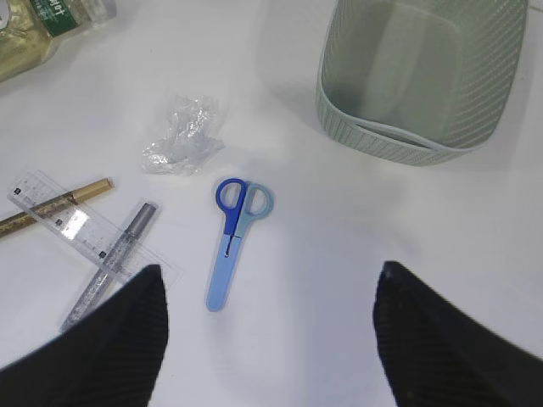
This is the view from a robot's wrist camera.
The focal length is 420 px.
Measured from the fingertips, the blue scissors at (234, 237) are 0.270 m away.
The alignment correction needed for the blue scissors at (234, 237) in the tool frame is 0.028 m left and 0.130 m down.
